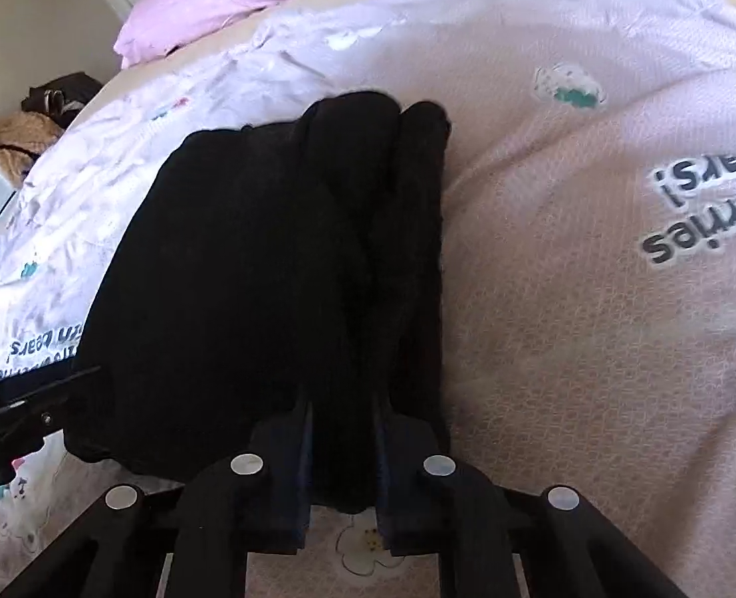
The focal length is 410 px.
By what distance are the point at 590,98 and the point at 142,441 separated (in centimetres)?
32.4

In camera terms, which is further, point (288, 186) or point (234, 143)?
point (234, 143)

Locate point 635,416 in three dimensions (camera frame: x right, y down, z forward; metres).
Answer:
(0.100, 0.044, 0.124)

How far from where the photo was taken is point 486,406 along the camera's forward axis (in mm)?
149

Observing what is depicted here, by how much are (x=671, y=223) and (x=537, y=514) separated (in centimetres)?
17.0

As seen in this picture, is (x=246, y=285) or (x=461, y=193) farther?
(x=461, y=193)

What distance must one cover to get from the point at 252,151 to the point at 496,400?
182mm

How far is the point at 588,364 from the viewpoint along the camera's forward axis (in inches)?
5.64

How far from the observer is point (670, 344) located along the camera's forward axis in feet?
0.435

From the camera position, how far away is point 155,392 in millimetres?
149

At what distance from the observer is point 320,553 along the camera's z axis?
133 millimetres

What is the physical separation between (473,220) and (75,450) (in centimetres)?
24.6

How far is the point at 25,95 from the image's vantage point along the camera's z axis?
1530mm

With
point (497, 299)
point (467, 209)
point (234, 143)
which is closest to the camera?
point (497, 299)

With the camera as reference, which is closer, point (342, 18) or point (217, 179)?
point (217, 179)

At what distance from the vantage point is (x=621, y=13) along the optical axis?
273mm

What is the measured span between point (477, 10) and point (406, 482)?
17.29 inches

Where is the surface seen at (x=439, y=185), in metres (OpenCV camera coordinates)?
(0.034, -0.053, 0.186)

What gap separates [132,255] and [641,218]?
28.0cm

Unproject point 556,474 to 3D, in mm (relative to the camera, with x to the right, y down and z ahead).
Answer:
(67, 61, 123)

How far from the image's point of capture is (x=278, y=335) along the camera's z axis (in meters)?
0.135

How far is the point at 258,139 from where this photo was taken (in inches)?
8.92

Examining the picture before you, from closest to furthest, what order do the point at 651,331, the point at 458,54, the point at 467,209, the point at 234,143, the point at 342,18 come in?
the point at 651,331
the point at 467,209
the point at 234,143
the point at 458,54
the point at 342,18
